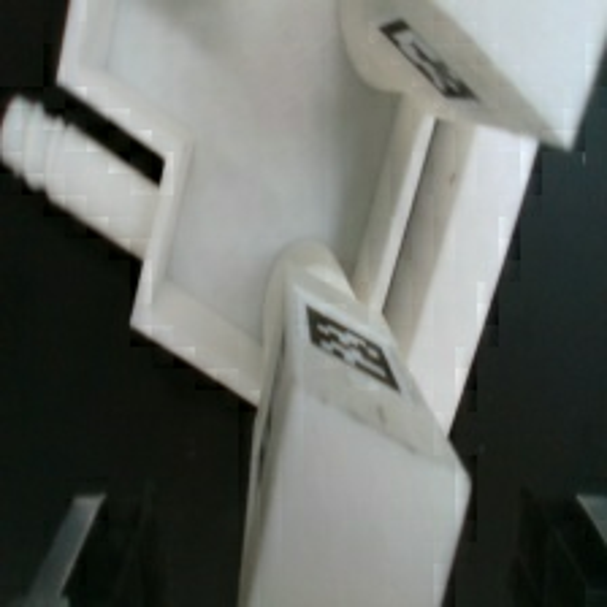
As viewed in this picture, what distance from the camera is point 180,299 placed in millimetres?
147

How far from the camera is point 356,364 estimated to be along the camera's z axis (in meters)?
0.087

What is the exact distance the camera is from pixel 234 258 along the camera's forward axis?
0.154 meters

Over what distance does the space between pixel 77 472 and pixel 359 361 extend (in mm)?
126

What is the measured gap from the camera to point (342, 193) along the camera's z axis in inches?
6.12

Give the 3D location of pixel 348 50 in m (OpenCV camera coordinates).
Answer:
(0.014, -0.048, 0.148)

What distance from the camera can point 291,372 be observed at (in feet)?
0.232

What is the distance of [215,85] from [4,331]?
0.090 metres

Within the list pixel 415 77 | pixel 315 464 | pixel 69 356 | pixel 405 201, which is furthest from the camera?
pixel 69 356

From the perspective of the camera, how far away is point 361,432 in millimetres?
67

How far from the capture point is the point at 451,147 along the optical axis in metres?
0.142

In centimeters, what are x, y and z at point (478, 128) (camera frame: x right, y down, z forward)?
(5.2, -2.9, 13.2)

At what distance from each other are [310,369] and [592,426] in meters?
0.170

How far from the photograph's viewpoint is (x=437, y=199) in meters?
0.145

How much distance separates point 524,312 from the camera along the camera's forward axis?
175mm

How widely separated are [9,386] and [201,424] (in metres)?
0.068

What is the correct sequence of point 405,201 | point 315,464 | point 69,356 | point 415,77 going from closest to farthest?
point 315,464
point 415,77
point 405,201
point 69,356

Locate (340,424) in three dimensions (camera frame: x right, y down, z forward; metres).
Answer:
(0.005, 0.011, 0.067)

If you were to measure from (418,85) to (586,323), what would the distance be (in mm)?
115

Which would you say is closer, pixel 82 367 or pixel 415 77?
pixel 415 77

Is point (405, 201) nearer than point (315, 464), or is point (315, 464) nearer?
point (315, 464)

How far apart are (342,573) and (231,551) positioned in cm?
11.6
